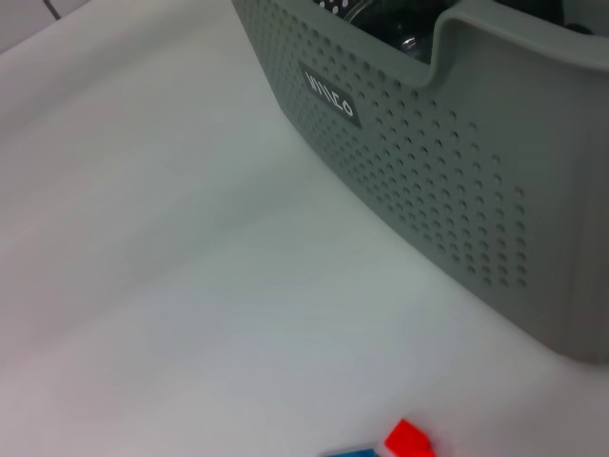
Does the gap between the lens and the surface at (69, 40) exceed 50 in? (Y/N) N
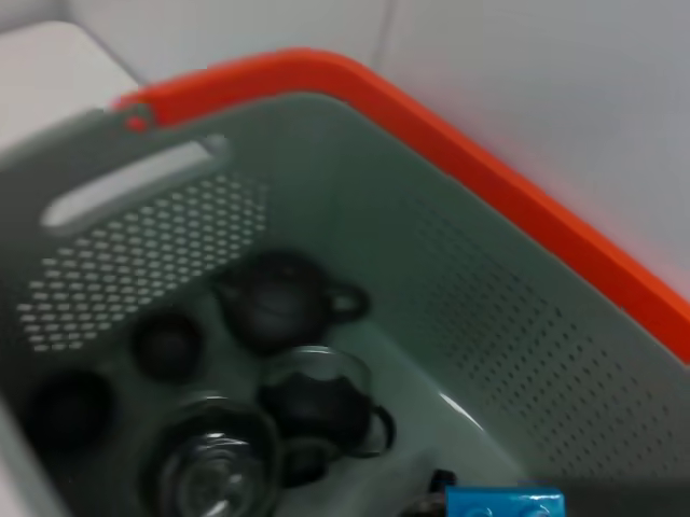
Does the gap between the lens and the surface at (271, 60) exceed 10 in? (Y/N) Y
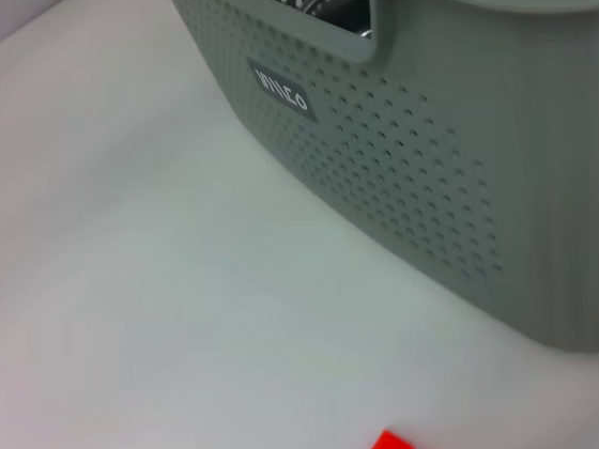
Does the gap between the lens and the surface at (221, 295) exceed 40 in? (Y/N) N
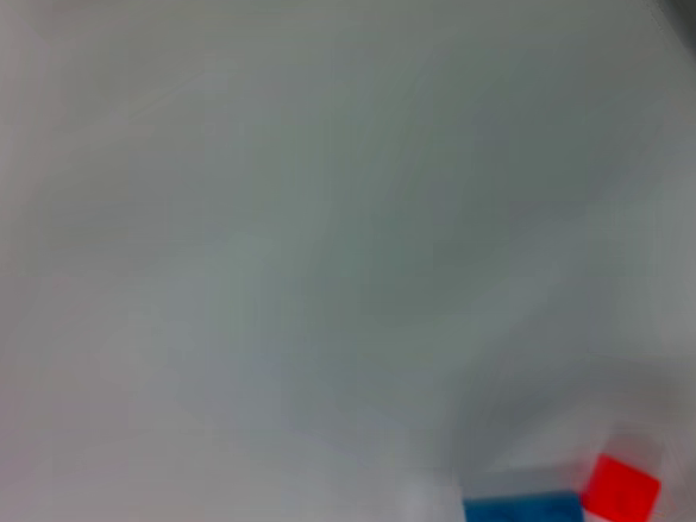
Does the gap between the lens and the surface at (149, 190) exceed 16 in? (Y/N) N
